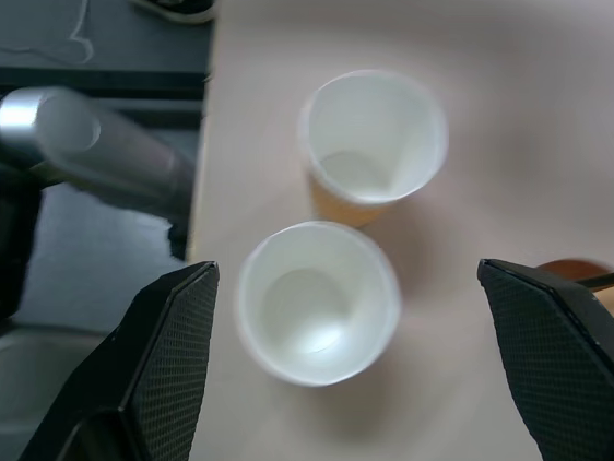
Q1. How far is the point at (x=178, y=276) from me, looking through this camera, in inches?
A1. 3.5

Q2. How far is the point at (x=1, y=203) from me, looking through this camera, in inches?
A2. 14.9

Q3. How far is the point at (x=97, y=146) from me, looking through this camera, in inches?
A3. 16.6

Q4. How far is the point at (x=188, y=451) from me, looking through this camera, in inches?
A4. 3.1

Q5. How far is the point at (x=0, y=216) from me, looking through this camera, in inches?
A5. 14.9

Q6. How far is the point at (x=290, y=403) from me, looking through this camera, in inches?
A6. 10.8

